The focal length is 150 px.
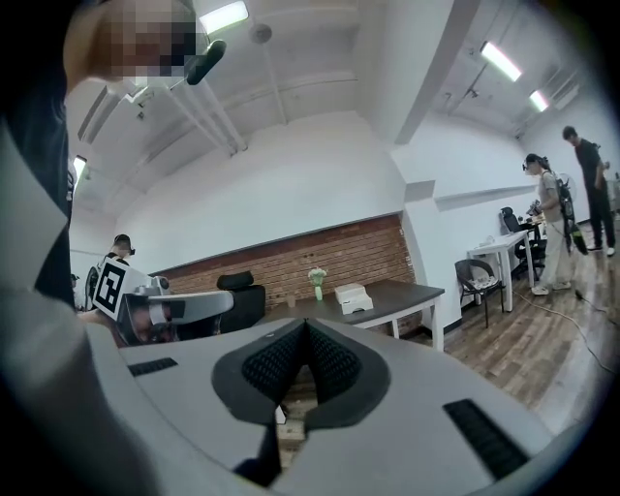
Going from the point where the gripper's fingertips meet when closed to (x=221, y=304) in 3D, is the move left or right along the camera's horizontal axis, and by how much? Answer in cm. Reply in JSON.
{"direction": "left", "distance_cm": 9.0}

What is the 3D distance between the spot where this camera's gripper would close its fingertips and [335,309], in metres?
0.928

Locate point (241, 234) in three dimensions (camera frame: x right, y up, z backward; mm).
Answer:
(-741, 130, -1545)

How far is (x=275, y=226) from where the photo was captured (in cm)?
151.9

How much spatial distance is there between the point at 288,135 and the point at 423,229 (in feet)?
6.686

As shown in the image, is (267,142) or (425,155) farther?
(267,142)

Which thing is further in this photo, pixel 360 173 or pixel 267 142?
pixel 267 142

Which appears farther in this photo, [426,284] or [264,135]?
[264,135]

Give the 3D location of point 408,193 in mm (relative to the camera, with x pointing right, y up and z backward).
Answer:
(1034, 552, -1290)

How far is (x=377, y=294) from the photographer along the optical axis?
103.6 centimetres

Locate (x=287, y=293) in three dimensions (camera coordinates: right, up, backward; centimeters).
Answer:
(-22.8, -50.7, -154.4)

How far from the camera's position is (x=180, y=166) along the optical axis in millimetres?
1863

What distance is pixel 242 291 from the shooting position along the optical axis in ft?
4.364

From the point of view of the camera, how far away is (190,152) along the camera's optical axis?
5.631ft

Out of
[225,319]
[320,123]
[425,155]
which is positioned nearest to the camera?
[225,319]

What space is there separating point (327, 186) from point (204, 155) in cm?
205.6

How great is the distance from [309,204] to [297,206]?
0.125m

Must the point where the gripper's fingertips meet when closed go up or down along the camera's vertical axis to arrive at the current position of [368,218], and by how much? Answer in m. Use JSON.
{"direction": "up", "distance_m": 0.351}

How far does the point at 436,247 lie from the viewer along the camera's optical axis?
125.1cm

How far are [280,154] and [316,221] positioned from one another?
101.9 centimetres

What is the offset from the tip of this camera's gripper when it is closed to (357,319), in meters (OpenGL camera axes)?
(0.264, -0.322, -0.582)

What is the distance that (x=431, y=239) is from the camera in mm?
1269

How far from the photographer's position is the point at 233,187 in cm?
164.9

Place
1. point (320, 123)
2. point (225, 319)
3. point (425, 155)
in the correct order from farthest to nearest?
1. point (320, 123)
2. point (425, 155)
3. point (225, 319)

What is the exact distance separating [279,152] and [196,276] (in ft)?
6.505

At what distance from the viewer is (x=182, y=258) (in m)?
1.604

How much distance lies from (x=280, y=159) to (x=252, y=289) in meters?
1.545
